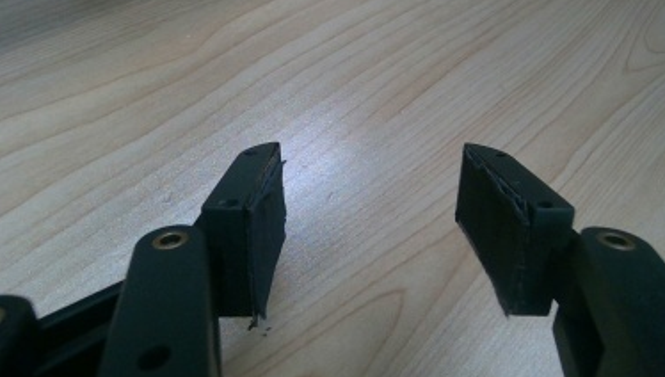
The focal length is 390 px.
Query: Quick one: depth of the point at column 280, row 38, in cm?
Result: About 16.4 centimeters.
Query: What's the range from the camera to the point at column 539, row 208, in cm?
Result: The depth is 7.2 centimeters.
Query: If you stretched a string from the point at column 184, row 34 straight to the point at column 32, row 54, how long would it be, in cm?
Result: About 5.2 centimeters, straight-line.
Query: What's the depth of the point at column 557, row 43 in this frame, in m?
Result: I'd estimate 0.197 meters.
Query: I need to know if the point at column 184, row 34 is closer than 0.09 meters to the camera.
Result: no
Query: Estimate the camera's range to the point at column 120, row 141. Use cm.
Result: The point at column 120, row 141 sits about 13.5 centimeters away.
